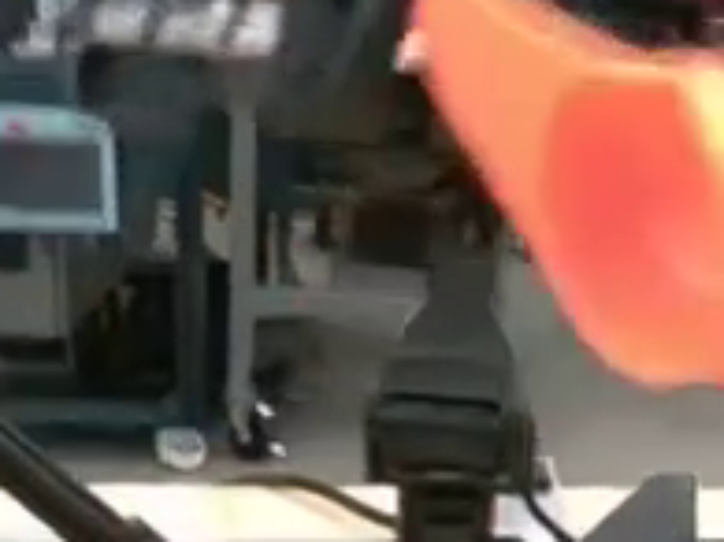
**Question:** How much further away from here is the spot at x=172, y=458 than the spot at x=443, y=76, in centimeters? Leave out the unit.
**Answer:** 253.1

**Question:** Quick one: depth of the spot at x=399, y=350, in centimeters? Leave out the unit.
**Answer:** 64.0

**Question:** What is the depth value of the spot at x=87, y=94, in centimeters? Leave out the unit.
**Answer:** 36.2

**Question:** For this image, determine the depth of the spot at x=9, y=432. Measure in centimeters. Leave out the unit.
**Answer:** 64.2

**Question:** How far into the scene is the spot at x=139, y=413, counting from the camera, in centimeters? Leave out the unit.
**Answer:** 285.6

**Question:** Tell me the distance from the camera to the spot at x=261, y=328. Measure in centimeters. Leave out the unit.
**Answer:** 318.3

